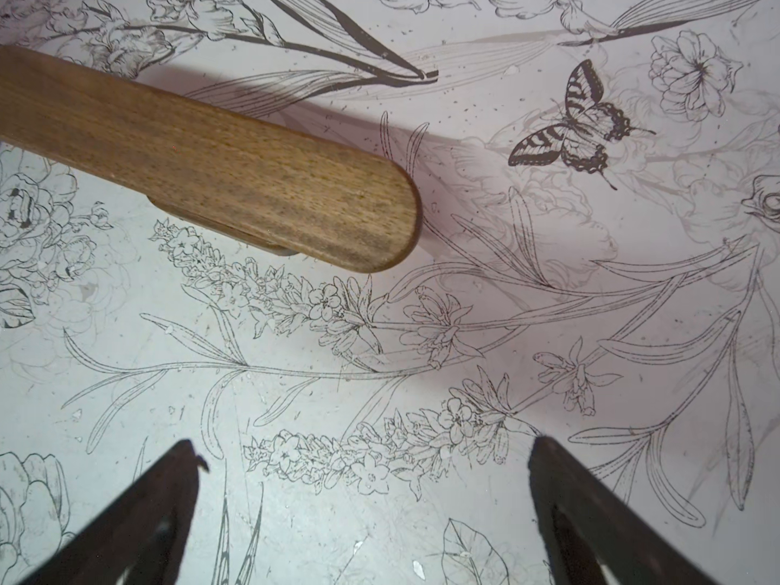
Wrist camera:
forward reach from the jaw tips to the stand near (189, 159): 11.1 centimetres
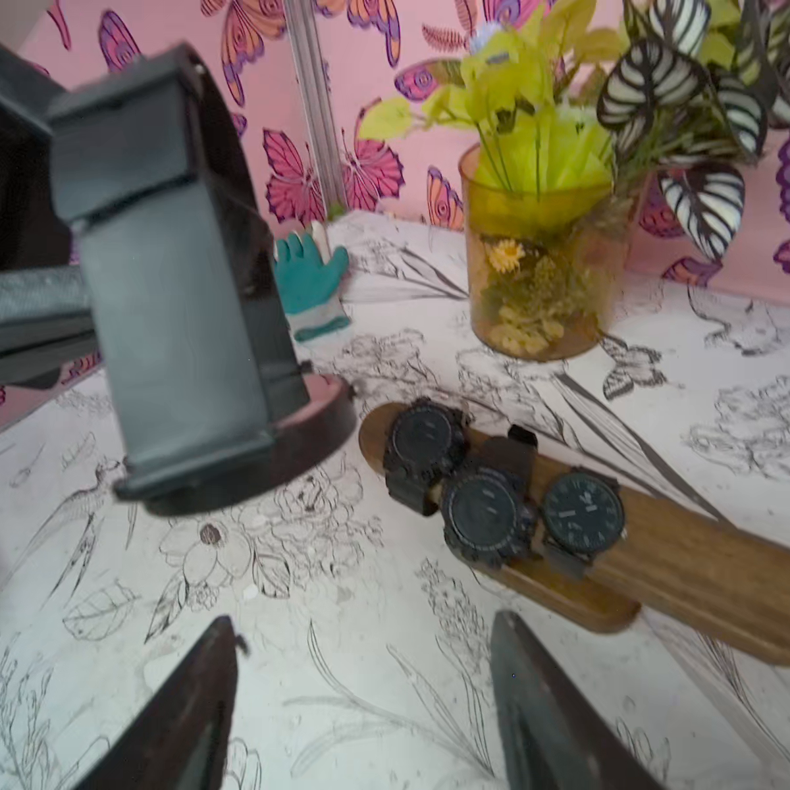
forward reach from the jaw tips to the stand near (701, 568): 9.4 centimetres
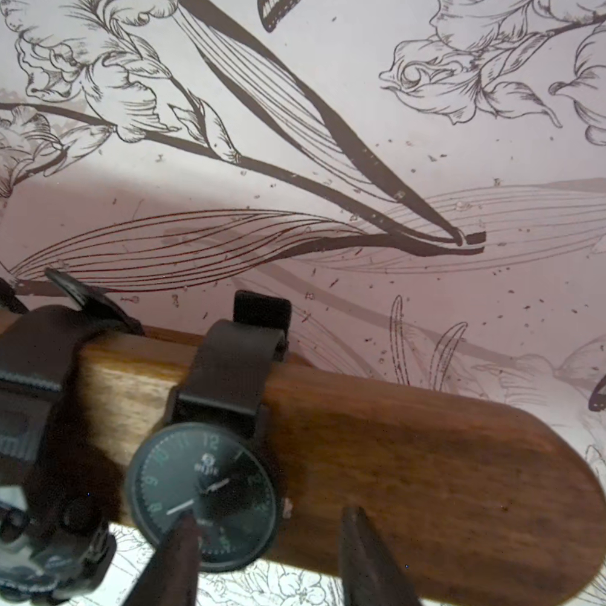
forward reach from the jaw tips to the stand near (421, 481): 1.0 centimetres
